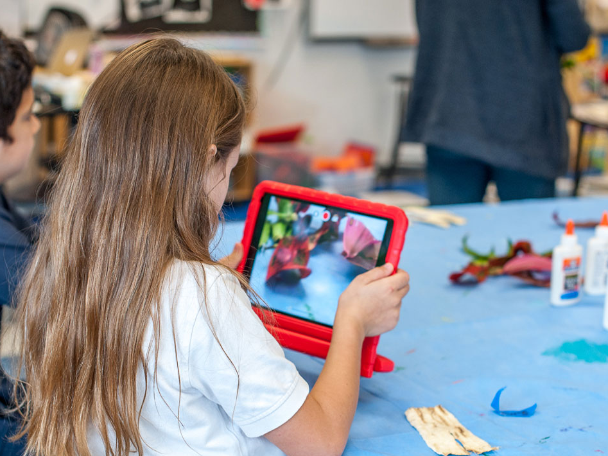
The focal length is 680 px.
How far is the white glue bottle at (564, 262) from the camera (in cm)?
122.0
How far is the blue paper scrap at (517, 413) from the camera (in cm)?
85.6
